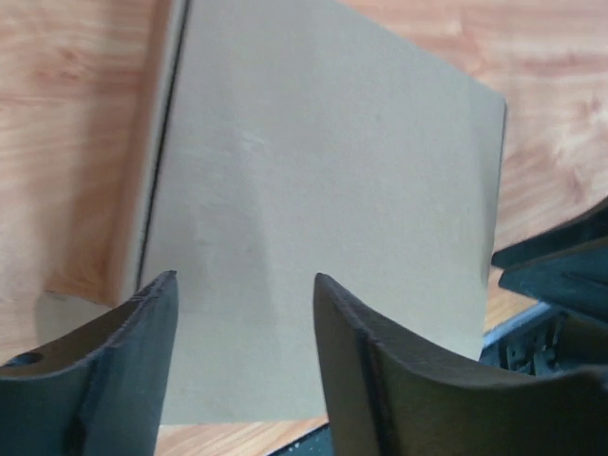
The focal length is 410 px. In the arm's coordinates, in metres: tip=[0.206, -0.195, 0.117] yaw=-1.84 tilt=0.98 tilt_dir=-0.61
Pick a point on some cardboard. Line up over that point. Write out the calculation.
Cardboard: at (332, 157)
Going straight down, the gripper lands at: (198, 269)
Error right in the picture ≈ 0.078 m
Error up in the picture ≈ 0.061 m
Picture right, in the arm's axes = (cos(yaw), sin(yaw)) = (cos(-1.84), sin(-1.84)) = (-0.266, -0.964)
Picture up, in the arm's axes = (-sin(yaw), cos(yaw)) = (0.964, -0.266)
Move = error right × picture right + error up × picture up = 0.078 × (-0.266, -0.964) + 0.061 × (0.964, -0.266) = (0.038, -0.091) m
Target = tip + move = (0.206, -0.195) + (0.038, -0.091) = (0.244, -0.286) m
Length of the move = √(0.038² + (-0.091)²) = 0.099 m
Already lined up (within 0.02 m)? 0.099 ≥ 0.02, so no
